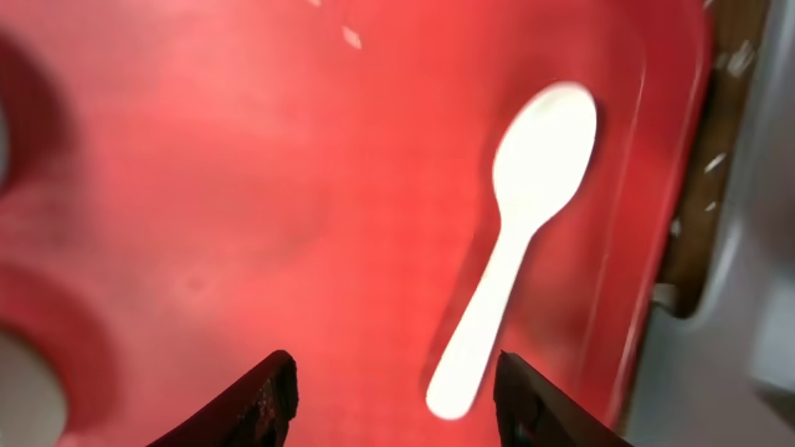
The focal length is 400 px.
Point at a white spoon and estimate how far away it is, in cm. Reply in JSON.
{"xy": [544, 149], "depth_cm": 15.1}
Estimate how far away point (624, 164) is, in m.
0.16
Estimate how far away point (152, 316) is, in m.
0.22
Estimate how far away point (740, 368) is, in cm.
12.9
